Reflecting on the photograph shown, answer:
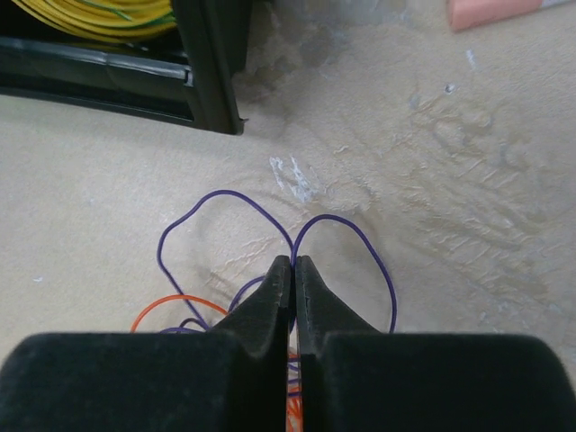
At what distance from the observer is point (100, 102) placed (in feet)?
0.48

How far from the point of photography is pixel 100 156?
18.8cm

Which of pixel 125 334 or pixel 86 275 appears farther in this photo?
pixel 86 275

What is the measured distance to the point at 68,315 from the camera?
0.21 meters

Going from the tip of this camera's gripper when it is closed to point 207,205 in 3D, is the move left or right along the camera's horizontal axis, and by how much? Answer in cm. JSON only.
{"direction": "left", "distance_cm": 3.9}

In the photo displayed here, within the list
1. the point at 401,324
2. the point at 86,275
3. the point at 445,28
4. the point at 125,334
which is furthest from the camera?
the point at 86,275

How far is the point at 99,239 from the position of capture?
19.8cm

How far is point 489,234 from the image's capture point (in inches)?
6.28

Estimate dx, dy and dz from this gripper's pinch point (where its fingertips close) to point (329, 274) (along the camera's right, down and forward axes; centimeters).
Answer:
(1.7, 0.9, 2.8)

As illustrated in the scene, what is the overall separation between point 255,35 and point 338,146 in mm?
57

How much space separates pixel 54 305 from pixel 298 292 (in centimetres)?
17.2

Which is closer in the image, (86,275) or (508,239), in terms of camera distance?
(508,239)

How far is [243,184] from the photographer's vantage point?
0.580 ft

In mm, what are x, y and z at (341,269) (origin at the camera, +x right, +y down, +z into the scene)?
(24, 24, 176)

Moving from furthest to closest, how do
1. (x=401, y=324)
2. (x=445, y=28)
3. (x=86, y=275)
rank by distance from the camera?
1. (x=86, y=275)
2. (x=401, y=324)
3. (x=445, y=28)

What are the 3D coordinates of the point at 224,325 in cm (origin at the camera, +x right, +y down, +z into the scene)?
(-1.3, 2.3, 8.2)

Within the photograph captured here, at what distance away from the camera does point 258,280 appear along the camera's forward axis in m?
0.18

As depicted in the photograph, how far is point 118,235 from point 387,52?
15.0cm

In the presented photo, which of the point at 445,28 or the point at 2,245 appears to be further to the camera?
the point at 2,245

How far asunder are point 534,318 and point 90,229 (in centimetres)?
21.1

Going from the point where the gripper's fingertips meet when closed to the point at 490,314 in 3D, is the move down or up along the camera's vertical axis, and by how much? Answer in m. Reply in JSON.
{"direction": "down", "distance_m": 0.025}

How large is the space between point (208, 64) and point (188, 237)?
9.5cm

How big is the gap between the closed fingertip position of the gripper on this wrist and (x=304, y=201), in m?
0.03

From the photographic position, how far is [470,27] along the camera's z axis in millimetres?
144

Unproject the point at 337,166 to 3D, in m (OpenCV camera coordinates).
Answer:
(0.021, -0.021, 0.167)

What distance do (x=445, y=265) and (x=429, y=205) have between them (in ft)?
0.09

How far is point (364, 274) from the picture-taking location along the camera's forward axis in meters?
0.17
